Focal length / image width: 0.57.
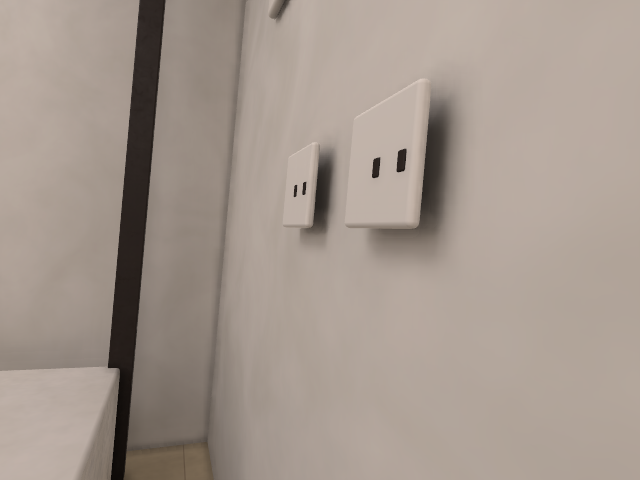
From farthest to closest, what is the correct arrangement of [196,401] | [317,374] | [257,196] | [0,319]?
[196,401]
[0,319]
[257,196]
[317,374]

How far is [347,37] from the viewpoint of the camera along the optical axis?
55.8cm

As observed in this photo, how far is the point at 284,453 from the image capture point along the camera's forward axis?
2.203 ft

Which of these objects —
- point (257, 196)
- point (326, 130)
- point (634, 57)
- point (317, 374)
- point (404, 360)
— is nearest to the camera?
point (634, 57)

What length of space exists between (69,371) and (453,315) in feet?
4.542

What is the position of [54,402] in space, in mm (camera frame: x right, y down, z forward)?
(-735, 450, 1026)

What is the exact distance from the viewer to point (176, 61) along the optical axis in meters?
1.538

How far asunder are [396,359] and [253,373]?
65.4 centimetres

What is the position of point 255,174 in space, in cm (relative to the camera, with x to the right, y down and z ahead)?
(-19.5, -19.8, 112.3)

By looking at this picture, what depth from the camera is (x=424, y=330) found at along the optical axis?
1.114 ft

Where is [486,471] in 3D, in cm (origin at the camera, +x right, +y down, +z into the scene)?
(11.9, 16.5, 26.4)

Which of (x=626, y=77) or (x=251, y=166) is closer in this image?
(x=626, y=77)

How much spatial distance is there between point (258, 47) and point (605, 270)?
4.241 ft

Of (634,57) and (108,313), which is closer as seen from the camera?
(634,57)

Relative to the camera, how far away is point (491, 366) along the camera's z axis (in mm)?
268

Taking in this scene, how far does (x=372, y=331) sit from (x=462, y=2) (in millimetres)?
335

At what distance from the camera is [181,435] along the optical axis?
1.596 metres

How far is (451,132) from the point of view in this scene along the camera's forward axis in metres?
0.327

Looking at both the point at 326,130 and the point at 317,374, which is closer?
the point at 317,374

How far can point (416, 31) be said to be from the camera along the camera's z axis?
390 mm

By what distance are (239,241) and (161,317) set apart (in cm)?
56.2

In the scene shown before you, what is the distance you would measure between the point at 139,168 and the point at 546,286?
1.361m

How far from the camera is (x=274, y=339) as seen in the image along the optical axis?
79.0cm
